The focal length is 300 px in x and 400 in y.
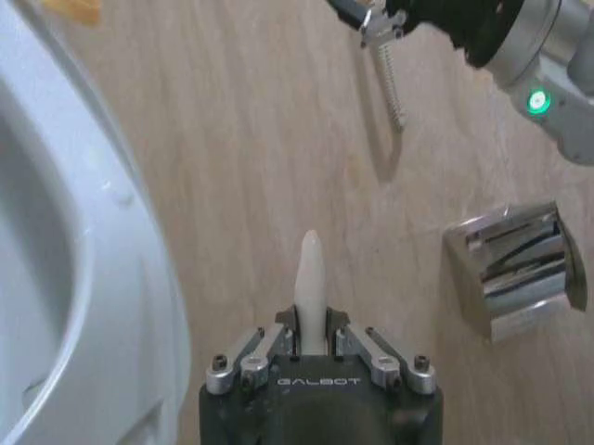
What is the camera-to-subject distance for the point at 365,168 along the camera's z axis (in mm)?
548

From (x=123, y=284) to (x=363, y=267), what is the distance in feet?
1.31

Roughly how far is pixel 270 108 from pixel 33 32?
0.37m

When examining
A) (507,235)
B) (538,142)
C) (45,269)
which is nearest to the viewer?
(45,269)

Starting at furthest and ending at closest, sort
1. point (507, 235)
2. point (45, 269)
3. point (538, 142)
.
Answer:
1. point (538, 142)
2. point (507, 235)
3. point (45, 269)

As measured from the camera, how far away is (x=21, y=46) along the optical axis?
236mm

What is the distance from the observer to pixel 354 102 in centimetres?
55.6

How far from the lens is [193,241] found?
0.58 m

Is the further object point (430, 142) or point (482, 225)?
point (430, 142)

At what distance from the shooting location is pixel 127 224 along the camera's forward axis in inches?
9.86

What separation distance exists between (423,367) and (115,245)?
0.734 feet

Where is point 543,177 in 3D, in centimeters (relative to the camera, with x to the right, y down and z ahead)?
(41.0, -6.2, 51.1)

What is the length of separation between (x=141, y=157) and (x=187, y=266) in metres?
0.19

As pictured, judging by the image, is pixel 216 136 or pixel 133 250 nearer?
pixel 133 250

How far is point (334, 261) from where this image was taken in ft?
1.80

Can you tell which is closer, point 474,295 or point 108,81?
point 474,295

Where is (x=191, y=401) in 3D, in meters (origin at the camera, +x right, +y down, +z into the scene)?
(-0.212, 0.255, 0.585)

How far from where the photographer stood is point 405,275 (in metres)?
0.53

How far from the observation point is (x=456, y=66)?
21.07 inches

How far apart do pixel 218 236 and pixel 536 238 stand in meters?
0.51

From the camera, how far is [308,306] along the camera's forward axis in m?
0.18

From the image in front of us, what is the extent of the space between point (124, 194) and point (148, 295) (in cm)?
6.9

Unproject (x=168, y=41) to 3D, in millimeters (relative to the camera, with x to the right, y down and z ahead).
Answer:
(-270, -283, 614)
